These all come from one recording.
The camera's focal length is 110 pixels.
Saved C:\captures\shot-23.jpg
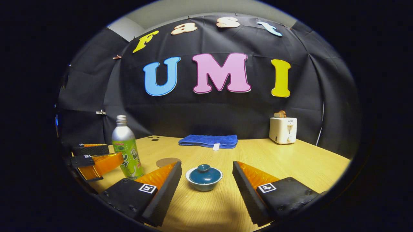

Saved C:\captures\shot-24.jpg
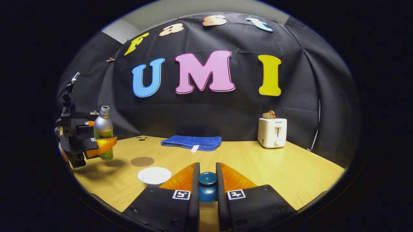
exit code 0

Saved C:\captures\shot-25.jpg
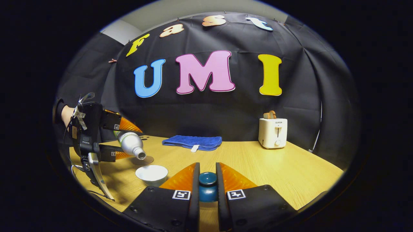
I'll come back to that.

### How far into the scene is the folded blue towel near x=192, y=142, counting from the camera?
The z-distance from the camera to the folded blue towel near x=192, y=142 is 58 centimetres.

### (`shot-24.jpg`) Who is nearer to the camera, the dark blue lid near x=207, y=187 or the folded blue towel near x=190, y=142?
Between the dark blue lid near x=207, y=187 and the folded blue towel near x=190, y=142, the one that comes first in depth is the dark blue lid.

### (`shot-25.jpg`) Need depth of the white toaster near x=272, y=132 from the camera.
The depth of the white toaster near x=272, y=132 is 41 centimetres.

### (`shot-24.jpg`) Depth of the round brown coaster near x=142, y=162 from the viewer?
Along the camera's viewing axis, the round brown coaster near x=142, y=162 is 31 centimetres out.

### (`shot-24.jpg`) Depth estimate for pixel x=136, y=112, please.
Pixel x=136, y=112 sits 73 centimetres from the camera.

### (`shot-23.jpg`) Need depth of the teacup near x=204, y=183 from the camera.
Seen from the camera, the teacup near x=204, y=183 lies at a depth of 16 centimetres.

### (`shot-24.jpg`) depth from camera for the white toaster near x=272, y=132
The white toaster near x=272, y=132 appears at a camera distance of 42 centimetres.

